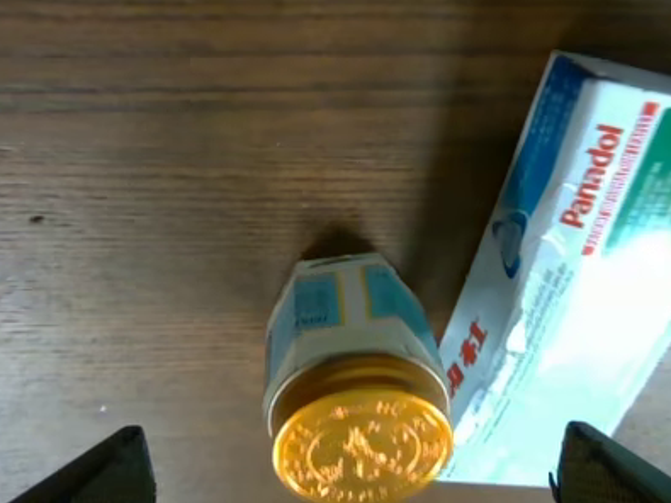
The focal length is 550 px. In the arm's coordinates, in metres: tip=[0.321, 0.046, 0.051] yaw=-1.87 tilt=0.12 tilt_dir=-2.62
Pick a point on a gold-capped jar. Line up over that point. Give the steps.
Gold-capped jar: pixel (355, 395)
Where the gripper would land: (353, 428)
Gap right in the picture: about 0.001 m
Gap up in the picture: about 0.008 m
Picture right, in the arm's axes = (cos(yaw), sin(yaw)) = (cos(-1.87), sin(-1.87)) = (-0.295, -0.956)
Picture up, in the arm's axes = (-sin(yaw), cos(yaw)) = (0.956, -0.295)
Move = gap right * picture right + gap up * picture up = 0.001 * (-0.295, -0.956) + 0.008 * (0.956, -0.295) = (0.007, -0.003) m
New position = tip + move = (0.321, 0.046) + (0.007, -0.003) = (0.328, 0.043) m
Distance to move = sqrt(0.007^2 + (-0.003)^2) = 0.008 m
Lined up to begin with (within 0.02 m)? 0.008 < 0.02, so yes
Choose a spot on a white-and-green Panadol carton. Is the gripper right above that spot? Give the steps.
White-and-green Panadol carton: pixel (654, 155)
Where the gripper would land: (353, 428)
Gap right in the picture: about 0.063 m
Gap up in the picture: about 0.040 m
Picture right, in the arm's axes = (cos(yaw), sin(yaw)) = (cos(-1.87), sin(-1.87)) = (-0.295, -0.956)
Picture up, in the arm's axes = (-sin(yaw), cos(yaw)) = (0.956, -0.295)
Move = gap right * picture right + gap up * picture up = 0.063 * (-0.295, -0.956) + 0.040 * (0.956, -0.295) = (0.020, -0.072) m
New position = tip + move = (0.321, 0.046) + (0.020, -0.072) = (0.341, -0.026) m
Distance to move = sqrt(0.020^2 + (-0.072)^2) = 0.075 m
Lined up (within 0.02 m)? 0.075 >= 0.02, so no
